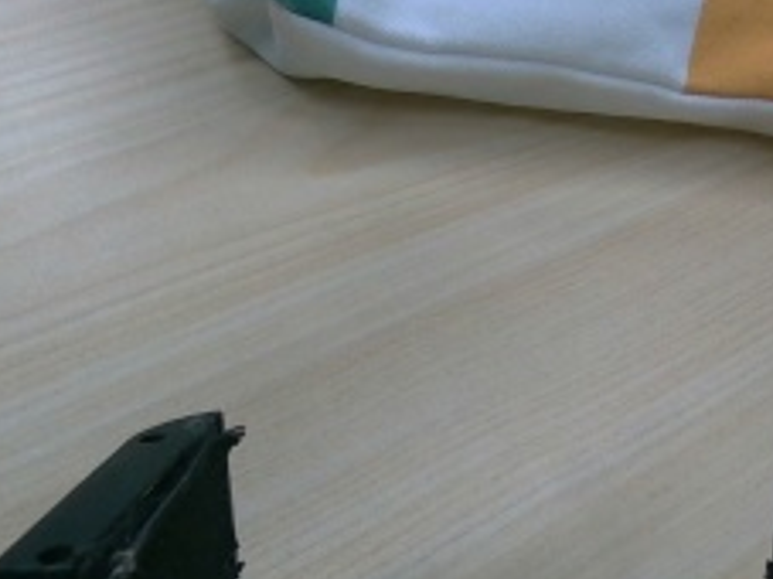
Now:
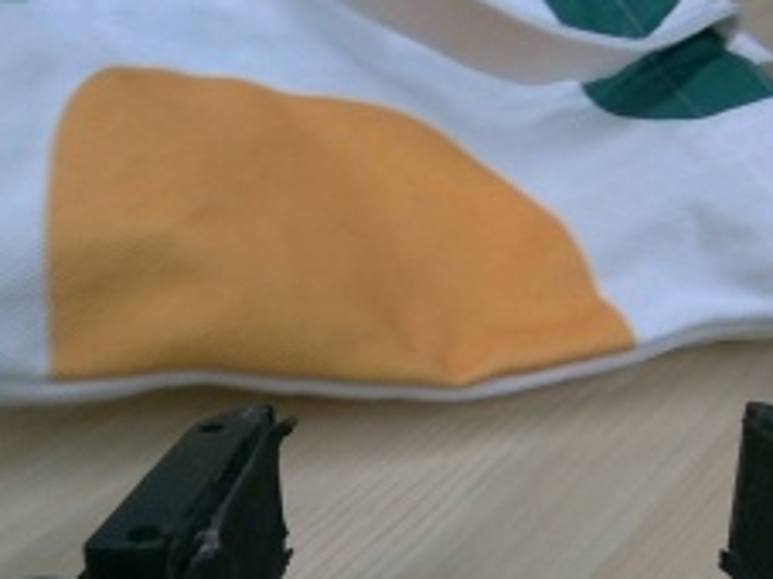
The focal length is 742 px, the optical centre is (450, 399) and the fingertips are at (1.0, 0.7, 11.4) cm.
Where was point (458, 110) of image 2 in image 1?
out of view
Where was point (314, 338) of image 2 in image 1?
out of view
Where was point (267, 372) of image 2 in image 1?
out of view
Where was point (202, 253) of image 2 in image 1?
out of view
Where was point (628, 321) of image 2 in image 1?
out of view
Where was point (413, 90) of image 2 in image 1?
out of view
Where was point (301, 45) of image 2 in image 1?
out of view
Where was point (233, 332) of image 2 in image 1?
out of view
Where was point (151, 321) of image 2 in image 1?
[760, 57]
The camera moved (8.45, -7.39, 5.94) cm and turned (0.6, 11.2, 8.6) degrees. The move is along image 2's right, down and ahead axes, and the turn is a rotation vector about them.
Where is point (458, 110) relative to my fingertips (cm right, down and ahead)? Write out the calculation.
In image 1: out of view, so can't triangulate
Estimated depth ≈ 22.4 cm
Right of the camera = (x - centre x) * depth / focal length = (458 - 450) * 22.4 / 742 = 0.2 cm
Down from the camera = (y - centre y) * depth / focal length = (110 - 399) * 22.4 / 742 = -8.7 cm
From the fingertips = (right, down, depth) - fingertips = (0.2, -8.7, 22.4) - (1.0, 0.7, 11.4) = (-0.8, -9.4, 11.0) cm
Would the fingertips close on that exact spot? no
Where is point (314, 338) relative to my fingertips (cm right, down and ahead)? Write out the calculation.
In image 1: out of view, so can't triangulate
Estimated depth ≈ 16.2 cm
Right of the camera = (x - centre x) * depth / focal length = (314 - 450) * 16.2 / 742 = -3.0 cm
Down from the camera = (y - centre y) * depth / focal length = (338 - 399) * 16.2 / 742 = -1.3 cm
From the fingertips = (right, down, depth) - fingertips = (-3.0, -1.3, 16.2) - (1.0, 0.7, 11.4) = (-4.0, -2.0, 4.8) cm
Would the fingertips close on that exact spot? no
